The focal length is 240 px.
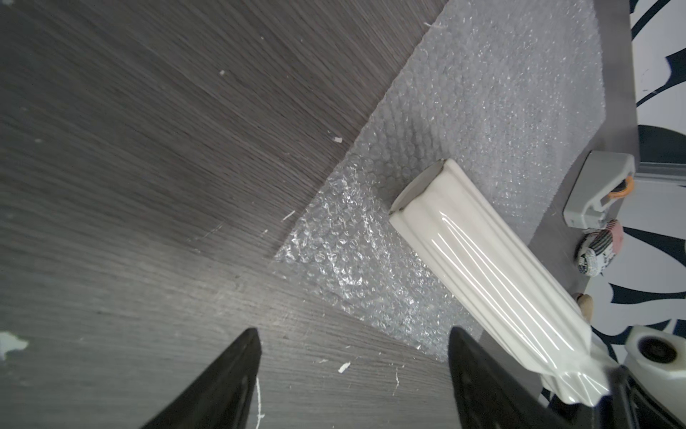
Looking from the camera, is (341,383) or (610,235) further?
(610,235)

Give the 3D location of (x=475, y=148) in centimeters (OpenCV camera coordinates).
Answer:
(12.3, -5.4, 23.0)

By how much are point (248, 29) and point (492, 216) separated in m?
0.172

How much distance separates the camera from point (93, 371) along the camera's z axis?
4.62 inches

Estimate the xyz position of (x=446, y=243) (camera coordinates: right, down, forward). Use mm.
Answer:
(61, 20, 147)

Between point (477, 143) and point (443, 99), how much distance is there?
62 millimetres

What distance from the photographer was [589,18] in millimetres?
299

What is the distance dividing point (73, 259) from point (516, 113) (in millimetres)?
357

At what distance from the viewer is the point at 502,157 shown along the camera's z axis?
0.258m

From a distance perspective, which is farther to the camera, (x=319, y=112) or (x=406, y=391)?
(x=406, y=391)

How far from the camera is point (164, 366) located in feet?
0.435

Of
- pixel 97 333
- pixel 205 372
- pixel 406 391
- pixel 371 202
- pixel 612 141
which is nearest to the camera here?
pixel 205 372

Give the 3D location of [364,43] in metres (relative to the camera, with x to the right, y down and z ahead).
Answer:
(0.011, -0.099, 0.153)

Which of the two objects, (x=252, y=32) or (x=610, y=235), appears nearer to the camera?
(x=252, y=32)

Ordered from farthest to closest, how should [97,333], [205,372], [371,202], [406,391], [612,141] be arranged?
[612,141] > [406,391] > [371,202] > [97,333] > [205,372]

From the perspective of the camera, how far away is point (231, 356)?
0.078 metres

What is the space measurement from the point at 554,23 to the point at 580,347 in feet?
0.988

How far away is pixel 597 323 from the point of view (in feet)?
1.875

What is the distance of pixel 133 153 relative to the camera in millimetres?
109

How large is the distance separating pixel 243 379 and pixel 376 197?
0.435 feet

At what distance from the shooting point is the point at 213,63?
0.385 ft

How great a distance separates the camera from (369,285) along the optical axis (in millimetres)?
197

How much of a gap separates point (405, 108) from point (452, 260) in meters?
0.106
